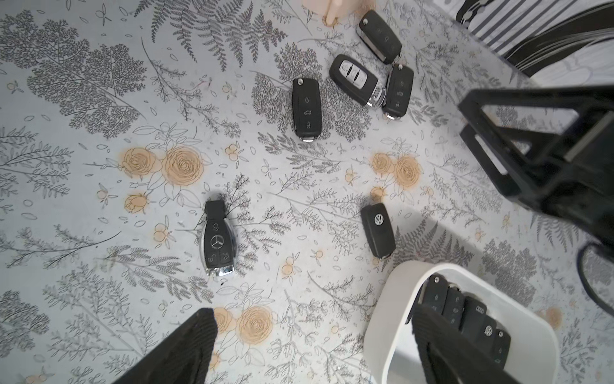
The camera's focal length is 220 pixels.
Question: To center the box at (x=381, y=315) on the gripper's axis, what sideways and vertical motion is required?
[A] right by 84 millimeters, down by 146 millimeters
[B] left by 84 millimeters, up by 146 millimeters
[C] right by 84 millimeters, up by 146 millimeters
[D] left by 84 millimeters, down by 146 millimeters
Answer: A

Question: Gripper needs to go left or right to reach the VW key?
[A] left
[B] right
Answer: B

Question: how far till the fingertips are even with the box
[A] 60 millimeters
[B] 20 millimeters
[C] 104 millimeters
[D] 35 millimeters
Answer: C

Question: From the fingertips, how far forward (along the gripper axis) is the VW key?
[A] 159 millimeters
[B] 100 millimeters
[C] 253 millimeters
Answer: A

